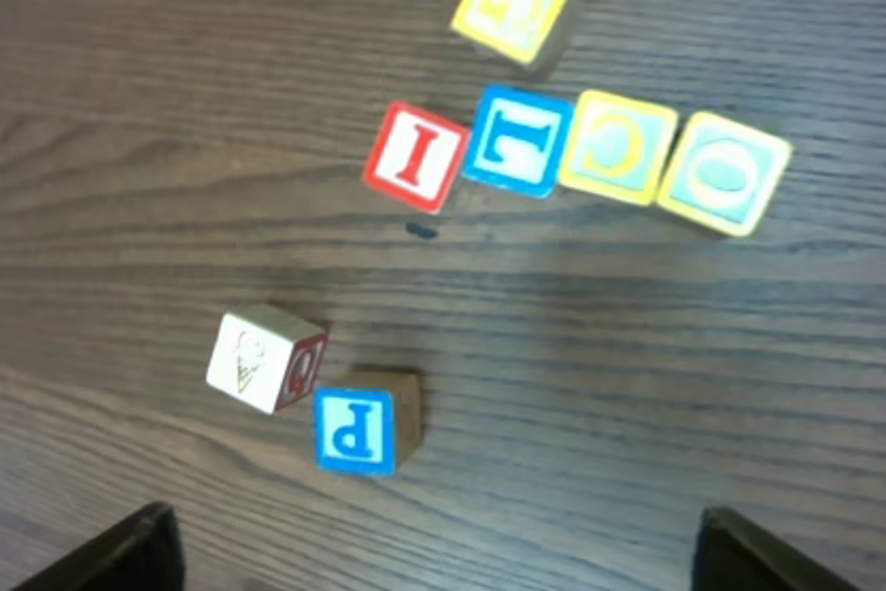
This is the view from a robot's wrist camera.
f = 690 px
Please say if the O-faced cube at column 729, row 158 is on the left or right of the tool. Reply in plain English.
To reach the O-faced cube at column 729, row 158, the hand has to go right.
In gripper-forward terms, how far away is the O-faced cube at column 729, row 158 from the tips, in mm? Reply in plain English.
The along-axis distance from the fingertips to the O-faced cube at column 729, row 158 works out to 125 millimeters.
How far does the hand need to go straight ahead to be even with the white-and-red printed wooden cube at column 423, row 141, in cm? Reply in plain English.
The white-and-red printed wooden cube at column 423, row 141 lies ahead of the gripper tips, along the gripper axis, by 15.3 centimeters.
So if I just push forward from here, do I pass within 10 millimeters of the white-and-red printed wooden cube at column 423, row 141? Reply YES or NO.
NO
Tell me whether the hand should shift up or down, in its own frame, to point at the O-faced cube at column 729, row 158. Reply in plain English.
In gripper coordinates, pointing straight at the O-faced cube at column 729, row 158 requires the gripper to move up.
